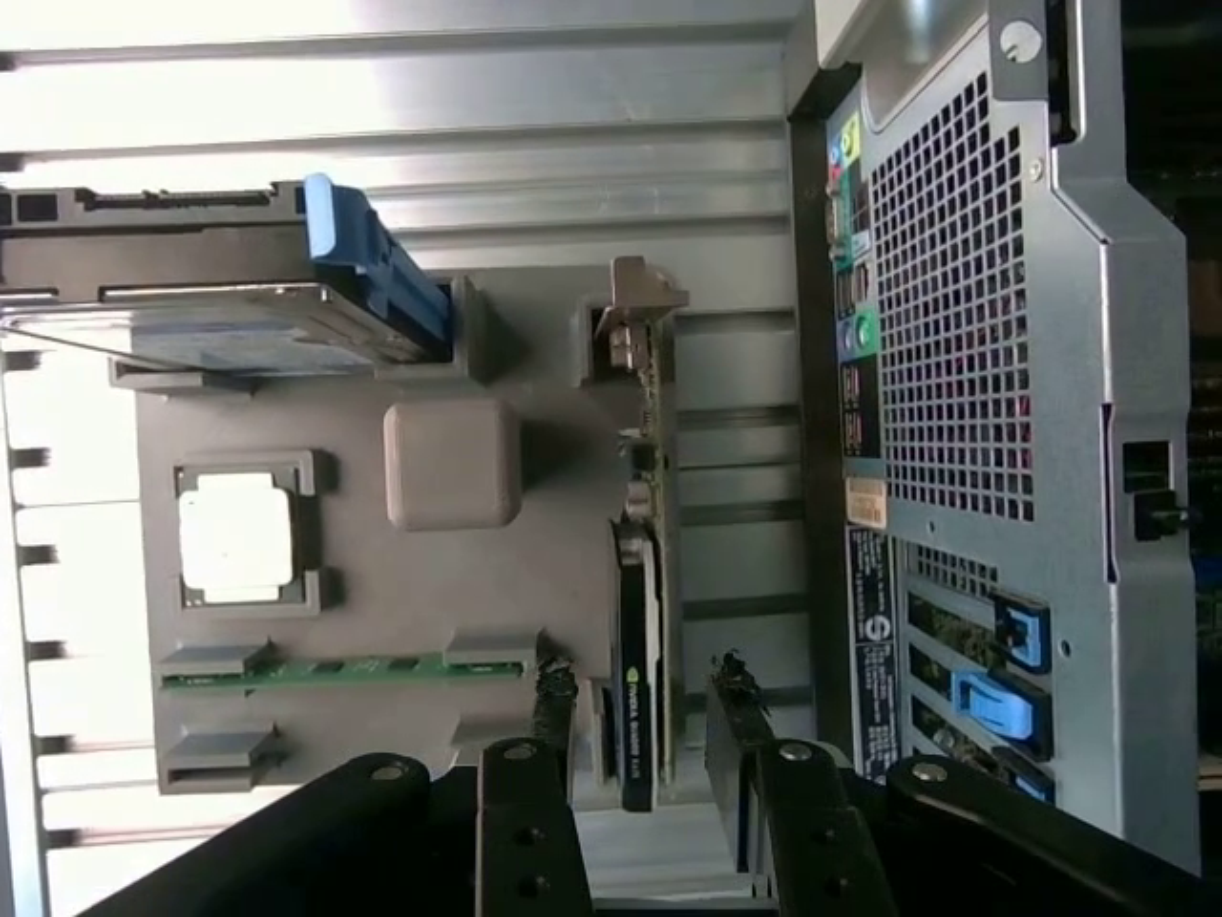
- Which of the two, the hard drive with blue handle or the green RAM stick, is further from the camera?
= green RAM stick
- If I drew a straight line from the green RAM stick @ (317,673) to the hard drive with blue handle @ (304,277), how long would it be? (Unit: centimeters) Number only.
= 18.6
